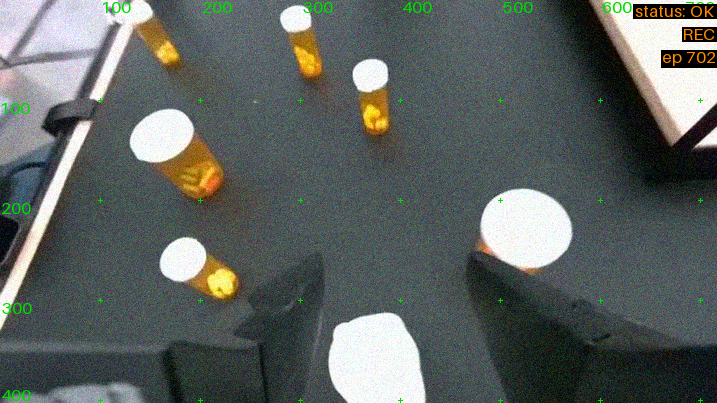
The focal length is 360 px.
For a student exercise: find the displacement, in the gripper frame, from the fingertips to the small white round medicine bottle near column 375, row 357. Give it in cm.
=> left: 0.3 centimetres, then down: 6.5 centimetres, then forward: 3.1 centimetres
